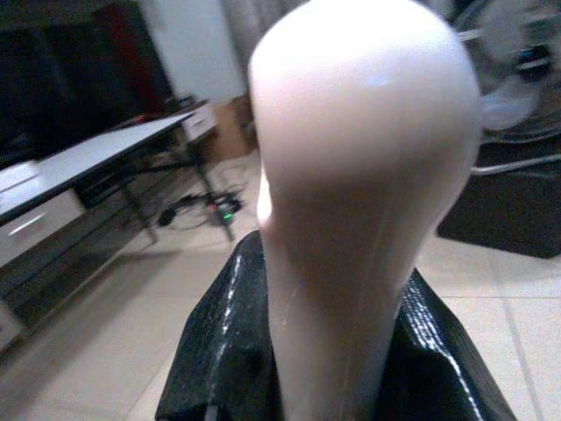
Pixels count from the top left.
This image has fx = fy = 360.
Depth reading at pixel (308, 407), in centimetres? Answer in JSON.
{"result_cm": 6.1}

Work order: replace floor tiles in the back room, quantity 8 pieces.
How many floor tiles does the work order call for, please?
8 pieces

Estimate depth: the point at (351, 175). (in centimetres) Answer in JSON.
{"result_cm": 5.4}

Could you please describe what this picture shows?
A smooth, pale, rounded object fills the foreground with shiny black material on either side of it, in a room with a long table, a fan and a tiled floor.

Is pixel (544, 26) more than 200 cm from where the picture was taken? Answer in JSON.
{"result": false}

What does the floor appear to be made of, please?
It appears to be made of pale, glossy tiles.

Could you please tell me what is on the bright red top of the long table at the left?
The tabletop is whitish, not red.

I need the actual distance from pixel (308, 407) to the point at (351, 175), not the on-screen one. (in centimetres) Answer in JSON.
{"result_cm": 4.0}

